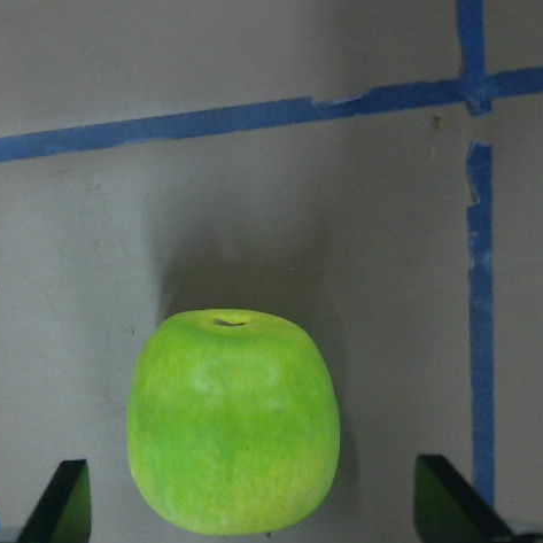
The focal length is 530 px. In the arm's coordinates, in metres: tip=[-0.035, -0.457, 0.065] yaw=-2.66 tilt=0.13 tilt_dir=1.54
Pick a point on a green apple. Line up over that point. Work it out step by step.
Green apple: pixel (233, 418)
Going straight down, the gripper lands at: (248, 450)
Error right in the picture ≈ -0.004 m
Error up in the picture ≈ 0.010 m
Picture right, in the arm's axes = (cos(yaw), sin(yaw)) = (cos(-2.66), sin(-2.66)) = (-0.886, -0.463)
Picture up, in the arm's axes = (-sin(yaw), cos(yaw)) = (0.463, -0.886)
Move = error right × picture right + error up × picture up = -0.004 × (-0.886, -0.463) + 0.010 × (0.463, -0.886) = (0.008, -0.007) m
Target = tip + move = (-0.035, -0.457) + (0.008, -0.007) = (-0.027, -0.464) m
Distance to move = √(0.008² + (-0.007)²) = 0.011 m
Lined up already (within 0.02 m)? 0.011 < 0.02, so yes
